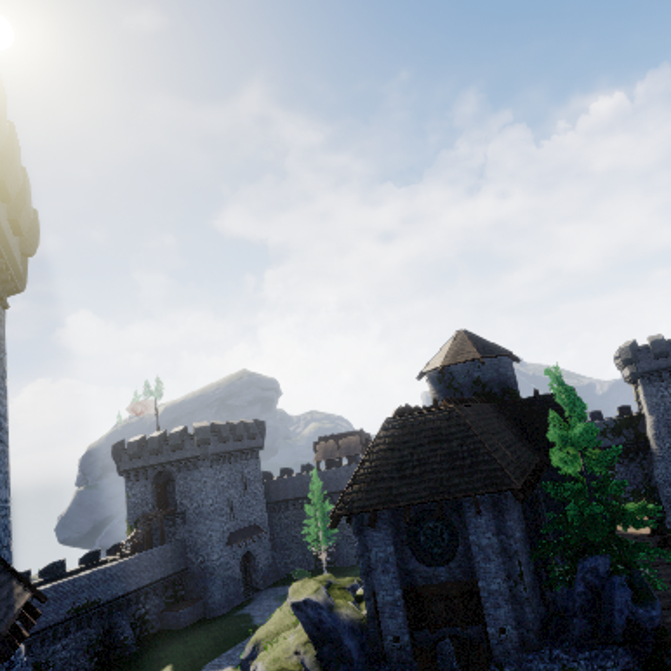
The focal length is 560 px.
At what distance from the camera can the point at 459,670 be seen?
22.5 metres

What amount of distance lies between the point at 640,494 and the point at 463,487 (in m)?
42.5

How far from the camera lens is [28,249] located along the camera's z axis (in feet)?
67.9

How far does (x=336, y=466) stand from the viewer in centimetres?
6958

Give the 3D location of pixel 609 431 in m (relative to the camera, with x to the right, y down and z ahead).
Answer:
(27.65, 9.64, 53.34)

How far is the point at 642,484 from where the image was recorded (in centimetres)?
5198

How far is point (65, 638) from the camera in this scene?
145 feet

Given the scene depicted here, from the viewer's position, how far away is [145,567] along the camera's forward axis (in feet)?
169

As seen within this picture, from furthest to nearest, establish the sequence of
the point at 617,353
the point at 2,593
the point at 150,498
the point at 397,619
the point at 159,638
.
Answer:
the point at 150,498 → the point at 617,353 → the point at 159,638 → the point at 397,619 → the point at 2,593

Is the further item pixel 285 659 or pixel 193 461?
pixel 193 461

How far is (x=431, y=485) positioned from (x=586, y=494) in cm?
654

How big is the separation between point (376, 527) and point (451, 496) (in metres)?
3.21

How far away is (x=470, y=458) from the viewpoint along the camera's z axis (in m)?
20.2

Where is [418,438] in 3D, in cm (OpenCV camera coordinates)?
(338, 402, 2175)

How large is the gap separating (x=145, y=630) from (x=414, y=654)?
3828 centimetres

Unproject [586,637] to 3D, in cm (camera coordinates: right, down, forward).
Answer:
(826, 978, 1770)

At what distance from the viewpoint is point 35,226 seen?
21.2m

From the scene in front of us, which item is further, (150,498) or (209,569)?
(150,498)

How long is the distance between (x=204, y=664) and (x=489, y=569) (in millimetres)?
28511

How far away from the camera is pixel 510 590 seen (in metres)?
18.9

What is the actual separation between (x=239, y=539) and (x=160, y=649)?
12.7m

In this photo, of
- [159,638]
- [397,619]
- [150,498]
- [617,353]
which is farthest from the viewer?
[150,498]

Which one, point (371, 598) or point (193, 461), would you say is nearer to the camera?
point (371, 598)
